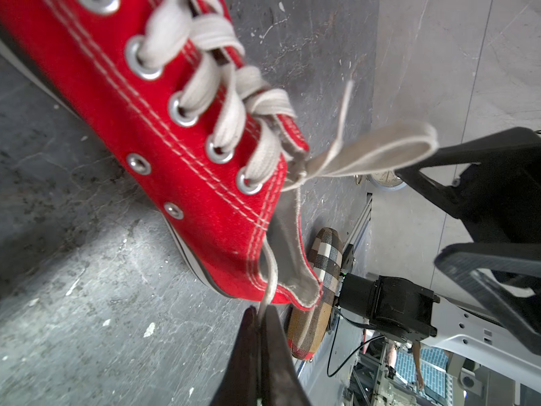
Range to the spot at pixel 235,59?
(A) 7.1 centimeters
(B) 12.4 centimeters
(A) 7.1 centimeters
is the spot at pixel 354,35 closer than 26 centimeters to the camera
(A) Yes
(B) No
(B) No
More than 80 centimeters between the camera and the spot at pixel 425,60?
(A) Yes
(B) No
(B) No
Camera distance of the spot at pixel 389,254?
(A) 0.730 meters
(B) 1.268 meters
(A) 0.730 meters
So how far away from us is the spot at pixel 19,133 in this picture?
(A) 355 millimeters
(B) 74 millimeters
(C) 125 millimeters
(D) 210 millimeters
(B) 74 millimeters
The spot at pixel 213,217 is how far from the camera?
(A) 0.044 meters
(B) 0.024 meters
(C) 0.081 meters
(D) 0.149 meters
(C) 0.081 meters
